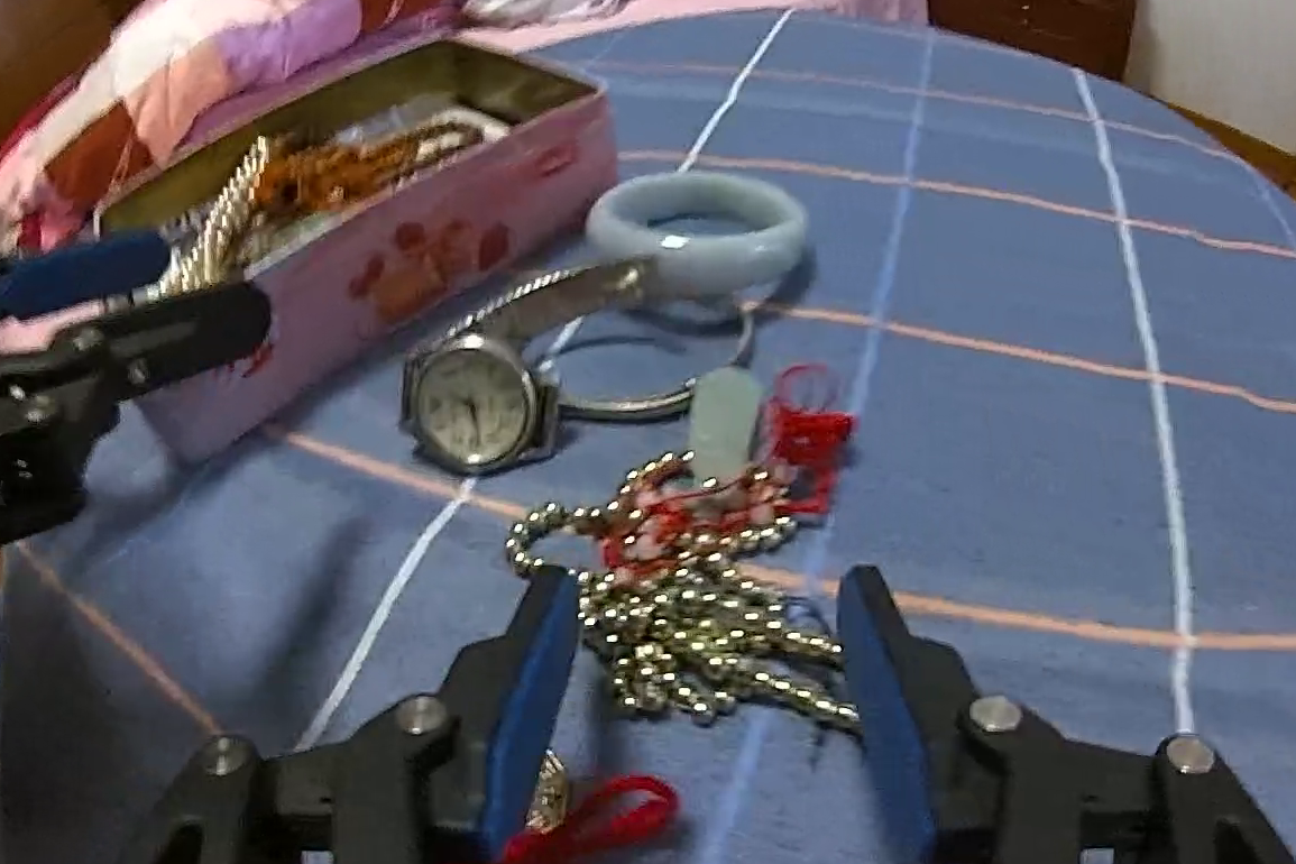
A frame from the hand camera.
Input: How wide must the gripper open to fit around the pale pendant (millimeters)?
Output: 17 millimeters
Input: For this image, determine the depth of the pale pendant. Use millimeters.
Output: 170 millimeters
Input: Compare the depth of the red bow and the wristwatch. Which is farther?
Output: the wristwatch
